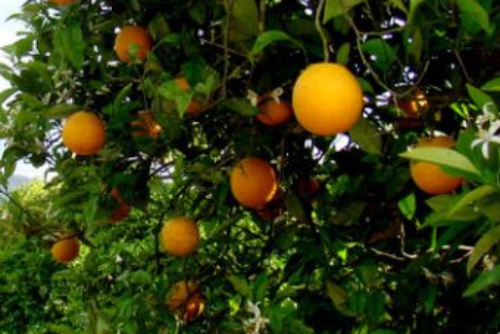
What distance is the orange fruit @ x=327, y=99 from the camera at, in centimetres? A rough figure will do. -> 102 centimeters
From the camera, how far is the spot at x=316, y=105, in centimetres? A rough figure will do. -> 102 centimeters
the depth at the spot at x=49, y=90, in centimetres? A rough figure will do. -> 120 centimeters
